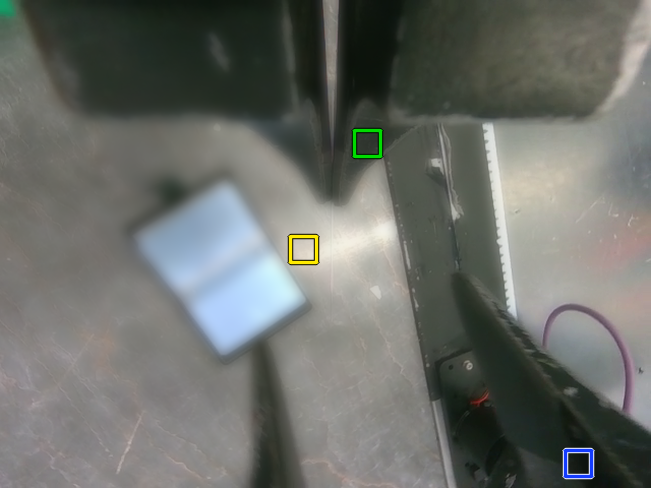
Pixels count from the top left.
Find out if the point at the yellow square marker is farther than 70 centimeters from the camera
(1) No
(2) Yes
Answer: (1) No
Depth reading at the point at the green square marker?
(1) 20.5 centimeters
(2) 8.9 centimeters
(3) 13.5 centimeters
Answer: (2) 8.9 centimeters
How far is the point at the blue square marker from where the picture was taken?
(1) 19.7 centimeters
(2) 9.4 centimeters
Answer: (2) 9.4 centimeters
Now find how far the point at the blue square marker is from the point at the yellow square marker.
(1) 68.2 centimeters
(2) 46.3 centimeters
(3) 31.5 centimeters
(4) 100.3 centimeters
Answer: (3) 31.5 centimeters
